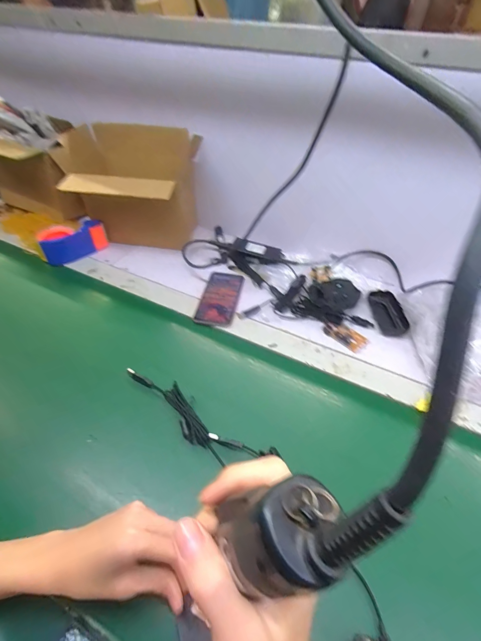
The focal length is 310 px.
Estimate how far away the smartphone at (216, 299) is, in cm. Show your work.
Edge pixels: (227, 273), (211, 326)
Real size across the line of sight ≈ 11.6 cm
Size in pixels = √((227 - 211)² + (326 - 273)²) = 55 px
Distance from the camera = focal length · real size / size in pixels = 310 · 11.6 / 55 = 65.4 cm
